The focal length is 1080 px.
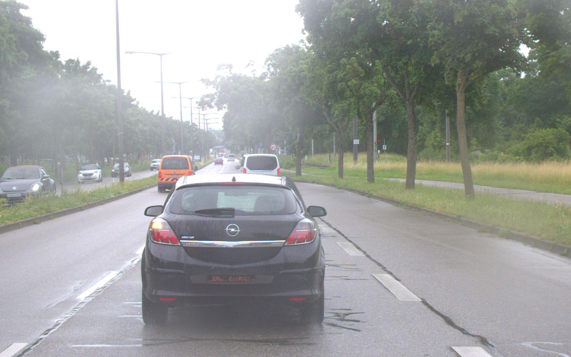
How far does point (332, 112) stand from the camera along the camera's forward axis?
77.7 m

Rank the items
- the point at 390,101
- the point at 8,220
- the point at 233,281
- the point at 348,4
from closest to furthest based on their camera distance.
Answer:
the point at 233,281 < the point at 8,220 < the point at 348,4 < the point at 390,101

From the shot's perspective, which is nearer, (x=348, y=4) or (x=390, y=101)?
(x=348, y=4)

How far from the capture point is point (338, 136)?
78.5 metres

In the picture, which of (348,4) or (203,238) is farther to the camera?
(348,4)

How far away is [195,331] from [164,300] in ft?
1.19

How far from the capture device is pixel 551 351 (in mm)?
9208

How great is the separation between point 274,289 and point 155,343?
108cm

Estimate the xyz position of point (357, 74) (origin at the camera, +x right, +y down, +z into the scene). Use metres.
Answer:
(3.62, -5.17, 54.16)

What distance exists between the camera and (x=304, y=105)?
77100mm

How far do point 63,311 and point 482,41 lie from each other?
22.2m

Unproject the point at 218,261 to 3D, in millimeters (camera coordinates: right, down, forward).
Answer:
(-558, 689, 8996)

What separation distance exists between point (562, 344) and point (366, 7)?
3433cm

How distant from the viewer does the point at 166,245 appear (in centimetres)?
912

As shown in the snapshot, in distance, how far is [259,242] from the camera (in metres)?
9.07

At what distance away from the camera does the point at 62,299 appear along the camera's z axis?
39.7 feet

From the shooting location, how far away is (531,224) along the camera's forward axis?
23032mm

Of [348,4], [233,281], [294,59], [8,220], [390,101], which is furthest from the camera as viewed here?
[294,59]

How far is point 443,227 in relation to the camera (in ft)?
85.2

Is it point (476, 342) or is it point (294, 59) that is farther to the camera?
point (294, 59)

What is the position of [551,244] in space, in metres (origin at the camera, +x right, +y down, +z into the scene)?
(4.85, 1.20, 19.68)

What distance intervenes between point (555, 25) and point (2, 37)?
142 ft

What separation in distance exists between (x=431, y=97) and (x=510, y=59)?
566 inches
